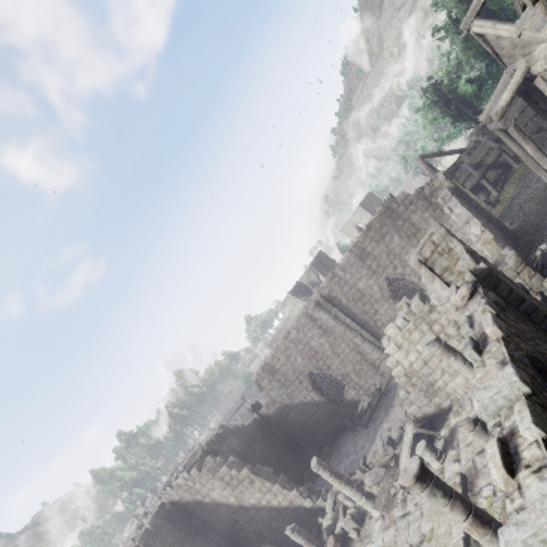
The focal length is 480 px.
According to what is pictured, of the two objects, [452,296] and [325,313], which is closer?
[452,296]

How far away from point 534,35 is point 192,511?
83.3ft

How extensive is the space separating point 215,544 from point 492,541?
1918 cm

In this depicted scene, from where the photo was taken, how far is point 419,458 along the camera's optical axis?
28.1 ft

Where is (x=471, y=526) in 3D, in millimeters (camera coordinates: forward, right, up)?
(8298, 3814, -4887)

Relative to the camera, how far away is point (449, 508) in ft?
27.4

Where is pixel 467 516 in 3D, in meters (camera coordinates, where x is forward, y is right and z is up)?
(8.32, 3.72, -4.68)

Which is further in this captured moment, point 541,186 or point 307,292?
point 307,292

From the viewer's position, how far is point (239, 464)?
22.7 metres

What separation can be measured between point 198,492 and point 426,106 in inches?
1837

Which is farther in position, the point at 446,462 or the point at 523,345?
the point at 446,462

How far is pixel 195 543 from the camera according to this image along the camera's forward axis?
920 inches

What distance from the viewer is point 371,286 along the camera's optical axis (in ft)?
91.4

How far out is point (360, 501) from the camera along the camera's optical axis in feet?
57.1

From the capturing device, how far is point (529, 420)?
514 centimetres

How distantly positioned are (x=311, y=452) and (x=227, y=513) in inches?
349

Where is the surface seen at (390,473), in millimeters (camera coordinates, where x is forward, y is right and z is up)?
(17730, 4668, -7925)

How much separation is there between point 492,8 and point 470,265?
84.7 ft

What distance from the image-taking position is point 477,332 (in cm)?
870

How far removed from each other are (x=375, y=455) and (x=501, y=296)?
477 inches

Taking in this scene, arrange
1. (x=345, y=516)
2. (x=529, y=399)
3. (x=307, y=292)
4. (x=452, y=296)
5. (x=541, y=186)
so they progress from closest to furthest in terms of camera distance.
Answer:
(x=529, y=399) → (x=452, y=296) → (x=345, y=516) → (x=541, y=186) → (x=307, y=292)

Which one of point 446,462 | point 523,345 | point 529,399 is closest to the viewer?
point 529,399

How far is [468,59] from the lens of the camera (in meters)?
28.2
